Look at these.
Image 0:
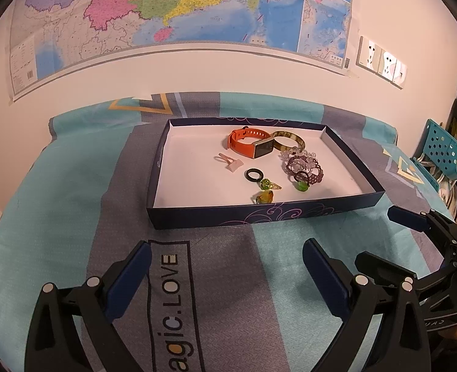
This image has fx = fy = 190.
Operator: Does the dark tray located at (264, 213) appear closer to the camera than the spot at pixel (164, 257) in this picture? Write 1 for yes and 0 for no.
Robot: 0
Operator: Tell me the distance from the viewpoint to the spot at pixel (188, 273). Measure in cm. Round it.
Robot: Approximately 14 centimeters
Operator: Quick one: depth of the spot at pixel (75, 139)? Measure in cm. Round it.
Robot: Approximately 29 centimeters
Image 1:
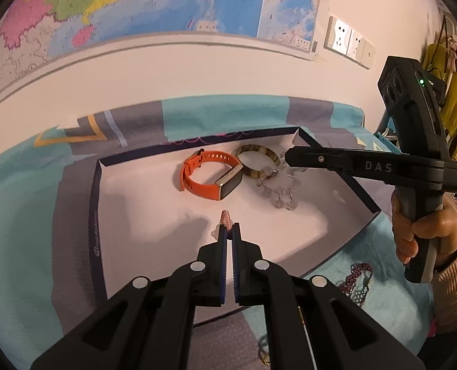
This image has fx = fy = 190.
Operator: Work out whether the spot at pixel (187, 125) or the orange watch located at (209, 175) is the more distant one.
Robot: The spot at pixel (187, 125)
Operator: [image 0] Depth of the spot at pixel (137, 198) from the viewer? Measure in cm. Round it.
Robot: Approximately 20 centimeters
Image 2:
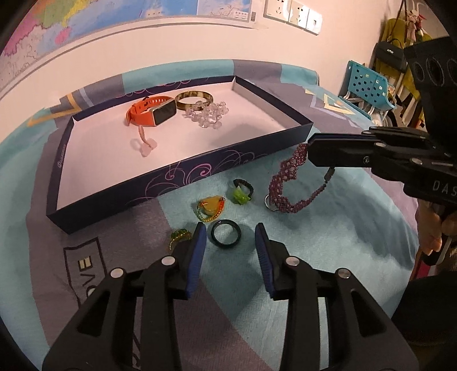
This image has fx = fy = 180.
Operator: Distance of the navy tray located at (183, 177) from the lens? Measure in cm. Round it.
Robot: Approximately 14 centimeters
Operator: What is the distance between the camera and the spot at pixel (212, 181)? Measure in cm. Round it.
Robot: Approximately 16 centimeters
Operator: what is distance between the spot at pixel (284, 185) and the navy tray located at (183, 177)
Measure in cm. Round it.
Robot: Approximately 9 centimeters
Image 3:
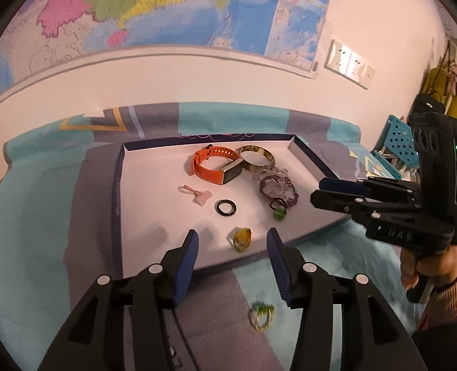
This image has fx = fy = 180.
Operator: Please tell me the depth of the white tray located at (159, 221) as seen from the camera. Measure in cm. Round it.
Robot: Approximately 18 centimeters
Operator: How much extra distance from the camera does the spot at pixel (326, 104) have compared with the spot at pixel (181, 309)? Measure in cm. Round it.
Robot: Approximately 31 centimeters
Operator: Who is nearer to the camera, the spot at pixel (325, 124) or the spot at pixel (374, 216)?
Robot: The spot at pixel (374, 216)
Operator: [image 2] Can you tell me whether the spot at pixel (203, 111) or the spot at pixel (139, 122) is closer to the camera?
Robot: The spot at pixel (139, 122)
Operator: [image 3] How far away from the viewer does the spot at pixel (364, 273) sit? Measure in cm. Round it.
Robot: Approximately 17 centimeters
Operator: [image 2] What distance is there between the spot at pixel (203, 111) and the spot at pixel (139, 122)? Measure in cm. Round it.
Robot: Approximately 9 centimeters
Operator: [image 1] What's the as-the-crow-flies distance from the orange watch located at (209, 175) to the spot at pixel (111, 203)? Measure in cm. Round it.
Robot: Approximately 12 centimeters
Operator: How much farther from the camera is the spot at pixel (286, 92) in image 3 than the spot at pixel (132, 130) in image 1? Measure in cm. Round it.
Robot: 12 centimeters
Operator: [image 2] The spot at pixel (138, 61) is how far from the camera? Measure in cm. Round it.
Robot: Approximately 25 centimeters
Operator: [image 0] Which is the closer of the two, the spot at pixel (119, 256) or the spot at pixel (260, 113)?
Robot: The spot at pixel (119, 256)
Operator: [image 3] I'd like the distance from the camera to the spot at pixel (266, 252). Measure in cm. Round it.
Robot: Approximately 15 centimeters
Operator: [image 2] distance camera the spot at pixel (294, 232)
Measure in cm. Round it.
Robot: Approximately 14 centimeters
